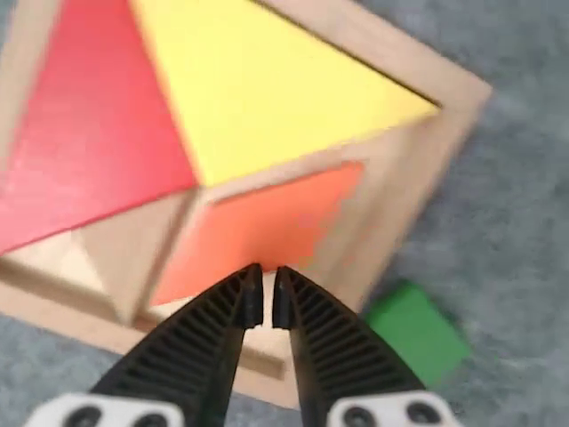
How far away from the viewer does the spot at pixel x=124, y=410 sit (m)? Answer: It's about 0.071 m away.
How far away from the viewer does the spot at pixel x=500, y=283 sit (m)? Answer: It's about 0.142 m away.
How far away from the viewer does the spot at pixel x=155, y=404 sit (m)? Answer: It's about 0.073 m away.
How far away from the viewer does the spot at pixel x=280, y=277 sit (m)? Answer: It's about 0.116 m away.
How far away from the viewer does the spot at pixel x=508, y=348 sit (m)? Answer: It's about 0.150 m away.
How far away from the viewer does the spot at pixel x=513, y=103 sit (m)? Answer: It's about 0.125 m away.
